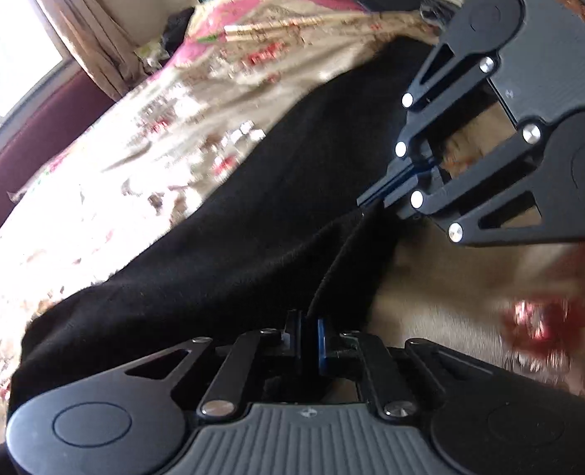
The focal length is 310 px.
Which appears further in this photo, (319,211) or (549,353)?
(319,211)

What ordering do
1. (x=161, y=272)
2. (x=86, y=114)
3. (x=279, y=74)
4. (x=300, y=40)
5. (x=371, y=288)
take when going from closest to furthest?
(x=371, y=288) → (x=161, y=272) → (x=279, y=74) → (x=300, y=40) → (x=86, y=114)

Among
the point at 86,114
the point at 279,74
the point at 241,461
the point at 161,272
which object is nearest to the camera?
the point at 241,461

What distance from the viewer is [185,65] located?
0.74m

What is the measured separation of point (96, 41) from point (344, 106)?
208.6 centimetres

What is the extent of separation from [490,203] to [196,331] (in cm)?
15.7

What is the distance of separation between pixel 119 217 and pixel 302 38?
1.540 feet

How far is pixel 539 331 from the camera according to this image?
0.10 meters

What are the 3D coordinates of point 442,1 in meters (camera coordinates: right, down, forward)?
(0.232, -0.383, 0.342)

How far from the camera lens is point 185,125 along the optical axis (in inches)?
18.72

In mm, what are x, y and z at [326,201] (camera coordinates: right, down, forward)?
(22, -24, 201)

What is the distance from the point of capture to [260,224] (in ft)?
0.66

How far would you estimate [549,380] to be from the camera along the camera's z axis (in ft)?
0.29

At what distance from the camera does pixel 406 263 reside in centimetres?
16.7

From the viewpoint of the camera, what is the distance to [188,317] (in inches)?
6.44

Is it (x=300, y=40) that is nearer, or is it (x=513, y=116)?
(x=513, y=116)

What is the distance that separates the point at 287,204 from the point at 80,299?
0.534 feet

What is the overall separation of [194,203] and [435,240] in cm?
22.2

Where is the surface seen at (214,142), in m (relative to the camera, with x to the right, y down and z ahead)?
(-0.097, -0.117, 0.362)

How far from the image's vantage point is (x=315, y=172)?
0.707 ft

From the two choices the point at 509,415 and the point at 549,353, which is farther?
the point at 549,353

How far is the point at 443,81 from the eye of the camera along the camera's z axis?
0.13 m

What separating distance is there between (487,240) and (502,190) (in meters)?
0.02
